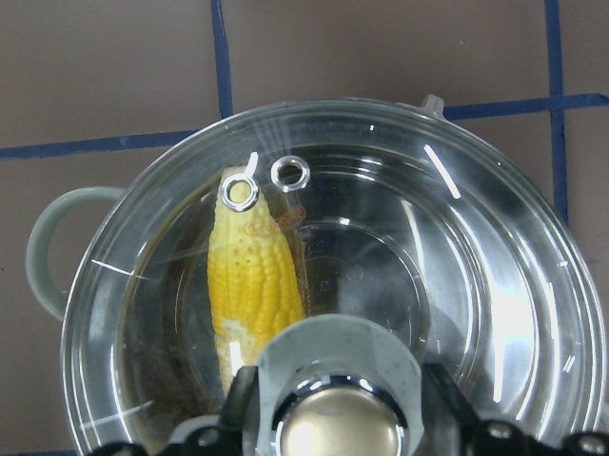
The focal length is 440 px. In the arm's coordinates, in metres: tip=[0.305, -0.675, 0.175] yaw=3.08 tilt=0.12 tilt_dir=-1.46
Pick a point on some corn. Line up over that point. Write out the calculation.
Corn: at (252, 284)
Spot straight below the gripper: (339, 387)
Gap right in the image: about -0.037 m
Gap up in the image: about 0.033 m
Image right, in the arm's axes = (cos(yaw), sin(yaw)) = (cos(3.08), sin(3.08)) = (-0.998, 0.062)
Image up, in the arm's axes = (-sin(yaw), cos(yaw)) = (-0.062, -0.998)
Move = gap right * image right + gap up * image up = -0.037 * (-0.998, 0.062) + 0.033 * (-0.062, -0.998) = (0.035, -0.035) m
New position = tip + move = (0.305, -0.675) + (0.035, -0.035) = (0.340, -0.710) m
Distance to move = sqrt(0.035^2 + (-0.035)^2) = 0.049 m
Lined up before the move (within 0.02 m)? 0.049 >= 0.02, so no
